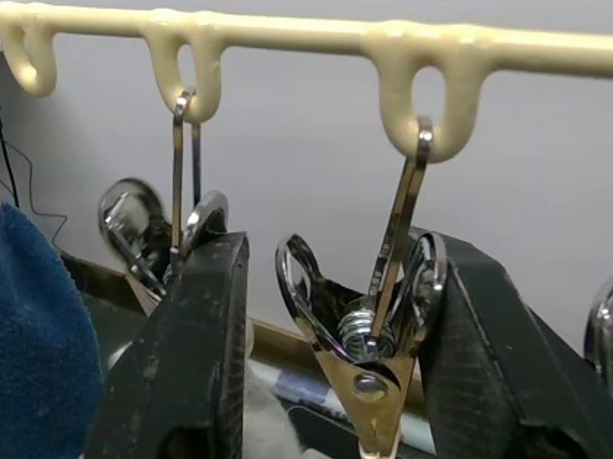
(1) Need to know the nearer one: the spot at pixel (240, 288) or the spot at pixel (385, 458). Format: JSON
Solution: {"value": "spot at pixel (240, 288)"}
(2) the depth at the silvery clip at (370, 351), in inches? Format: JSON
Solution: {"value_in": 3.7}
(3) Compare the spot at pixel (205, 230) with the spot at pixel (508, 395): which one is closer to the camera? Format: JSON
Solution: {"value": "spot at pixel (508, 395)"}
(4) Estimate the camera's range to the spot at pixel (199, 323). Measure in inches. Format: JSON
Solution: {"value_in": 2.8}
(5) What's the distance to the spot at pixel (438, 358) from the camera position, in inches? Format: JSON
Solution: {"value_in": 3.4}
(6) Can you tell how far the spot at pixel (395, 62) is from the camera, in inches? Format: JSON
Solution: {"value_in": 3.4}
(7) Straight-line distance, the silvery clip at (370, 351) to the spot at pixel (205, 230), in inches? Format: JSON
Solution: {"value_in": 1.3}
